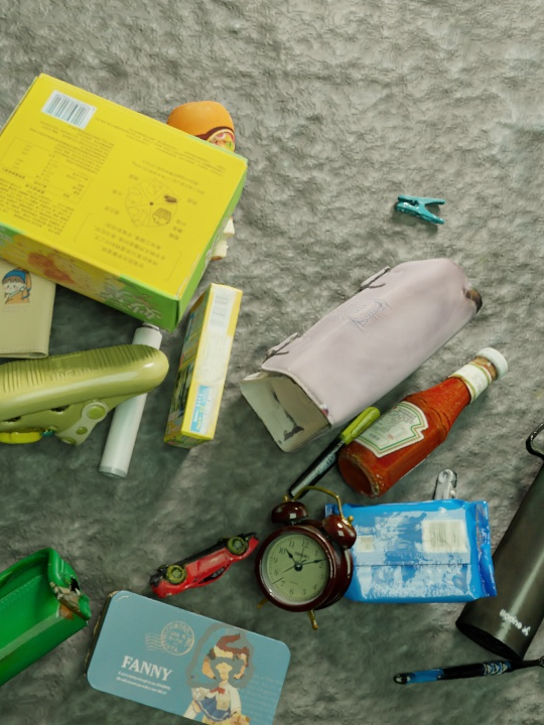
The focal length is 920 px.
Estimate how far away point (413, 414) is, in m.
0.88
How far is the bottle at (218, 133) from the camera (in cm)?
89.5
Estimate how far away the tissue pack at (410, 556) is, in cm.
86.4
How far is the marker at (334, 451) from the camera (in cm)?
89.8
